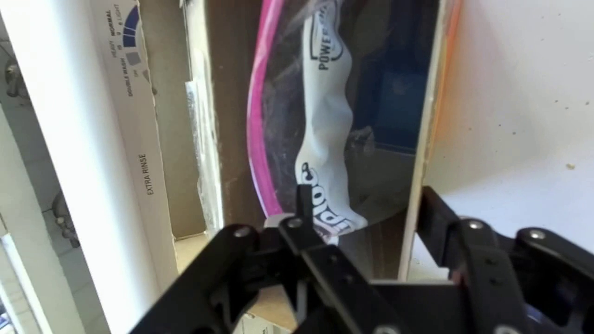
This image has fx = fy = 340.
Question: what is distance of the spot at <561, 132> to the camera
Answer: 30.0 cm.

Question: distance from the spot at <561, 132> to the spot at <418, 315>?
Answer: 30.3 cm.

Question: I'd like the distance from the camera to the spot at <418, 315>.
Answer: 8.4 cm.

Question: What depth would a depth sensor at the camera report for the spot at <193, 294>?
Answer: 8.8 cm.

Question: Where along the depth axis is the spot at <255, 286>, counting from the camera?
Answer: 11.7 cm.

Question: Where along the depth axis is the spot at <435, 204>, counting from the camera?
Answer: 14.2 cm.

